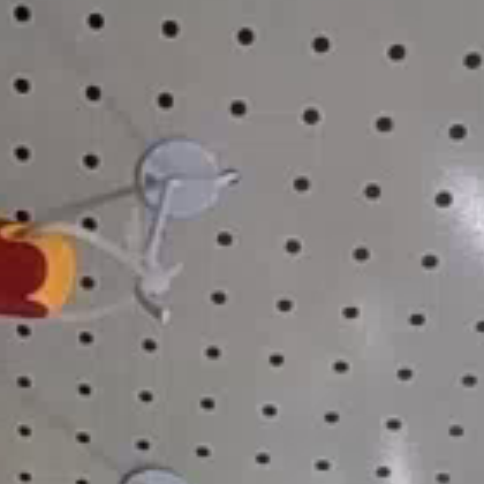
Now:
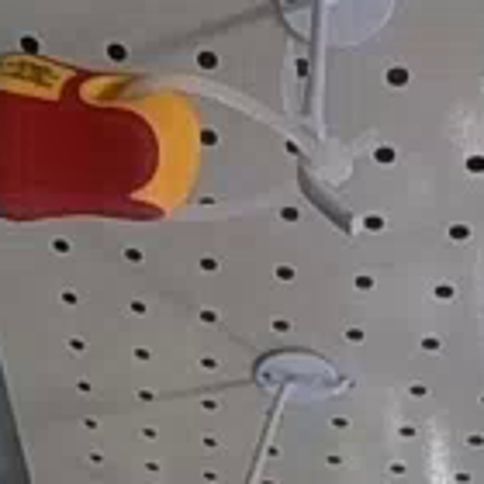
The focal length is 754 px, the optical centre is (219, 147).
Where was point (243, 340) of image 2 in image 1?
[111, 460]
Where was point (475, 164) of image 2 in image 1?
[283, 305]
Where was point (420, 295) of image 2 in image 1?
[251, 414]
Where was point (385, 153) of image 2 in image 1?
[218, 296]
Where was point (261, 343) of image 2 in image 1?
[126, 463]
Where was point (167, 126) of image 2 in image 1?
[56, 255]
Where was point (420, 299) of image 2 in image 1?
[252, 418]
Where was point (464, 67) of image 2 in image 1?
[270, 233]
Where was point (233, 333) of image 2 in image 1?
[103, 454]
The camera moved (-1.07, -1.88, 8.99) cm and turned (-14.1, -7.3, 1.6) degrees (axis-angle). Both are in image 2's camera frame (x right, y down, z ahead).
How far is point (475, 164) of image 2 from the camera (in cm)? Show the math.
Match in image 1: (283, 305)
Lens distortion: small
Corrected for the turn = (283, 305) rotated by (14.1, 7.3, -1.6) degrees = (381, 115)
Disparity in x = 381 - 475 = -94 px
Pixels from centre = 381 - 219 = 162 px
Depth = (focal length * move right - pixels from centre * move ahead) / disparity = (754 * (-1.07) - 162 * 8.99) / (-94) = (-806.78 - 1456.38) / (-94) = -2263.16 / (-94) = 24.1 cm
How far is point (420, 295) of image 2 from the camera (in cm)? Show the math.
Match in image 1: (251, 414)
Lens distortion: small
Corrected for the turn = (251, 414) rotated by (14.1, 7.3, -1.6) degrees = (349, 218)
Disparity in y = 218 - 295 = -77 px
Pixels from centre = 218 - 147 = 71 px
Depth = (focal length * move down - pixels from centre * move ahead) / disparity = (754 * (-1.88) - 71 * 8.99) / (-77) = (-1417.52 - 638.29) / (-77) = -2055.81 / (-77) = 26.7 cm
